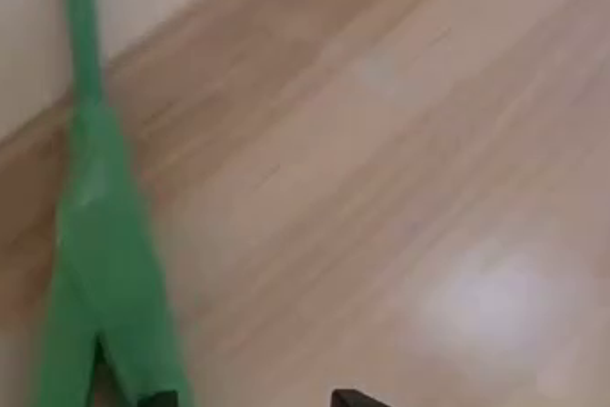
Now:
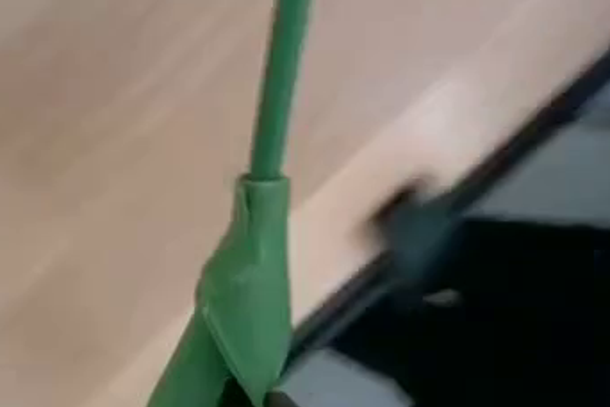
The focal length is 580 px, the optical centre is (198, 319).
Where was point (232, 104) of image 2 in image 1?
[355, 376]
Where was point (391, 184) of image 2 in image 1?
out of view
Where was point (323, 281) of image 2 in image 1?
out of view
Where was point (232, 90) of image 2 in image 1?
[357, 362]
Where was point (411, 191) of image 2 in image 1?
out of view
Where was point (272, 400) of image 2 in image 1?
on the gripper
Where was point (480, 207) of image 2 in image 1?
out of view
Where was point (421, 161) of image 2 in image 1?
out of view
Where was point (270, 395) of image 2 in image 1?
on the gripper
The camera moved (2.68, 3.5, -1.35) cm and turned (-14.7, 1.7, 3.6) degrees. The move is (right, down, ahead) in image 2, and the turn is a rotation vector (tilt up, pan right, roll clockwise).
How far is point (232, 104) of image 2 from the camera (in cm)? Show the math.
Match in image 1: (355, 376)
Lens distortion: small
Without the rotation = (355, 376) rotated by (14.7, -1.7, -3.6) degrees = (337, 217)
Disparity in y = 217 - 104 = 113 px
Pixels from centre = 217 - 319 = -102 px
Depth = (focal length * move down - pixels from centre * move ahead) / disparity = (580 * 3.5 - (-102) * (-1.35)) / 113 = (2030 - 137.7) / 113 = 1892.3 / 113 = 16.7 cm
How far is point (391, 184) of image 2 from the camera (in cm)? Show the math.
Match in image 1: out of view, so can't triangulate
Depth by eye ≈ 20.9 cm
